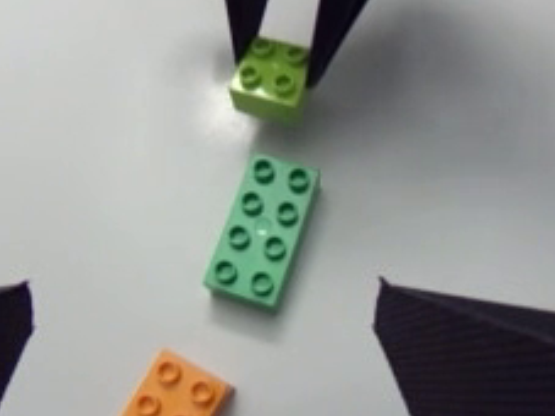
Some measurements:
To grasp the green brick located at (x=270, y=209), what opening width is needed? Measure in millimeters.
31
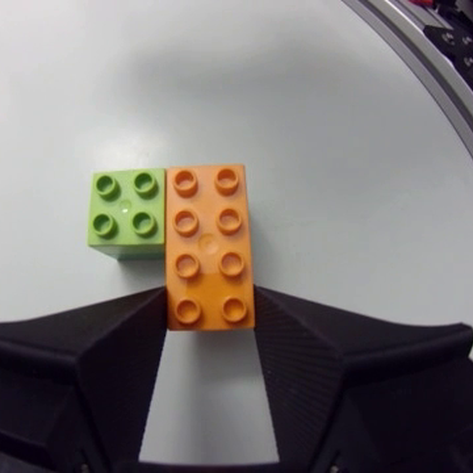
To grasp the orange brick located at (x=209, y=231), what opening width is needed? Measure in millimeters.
31
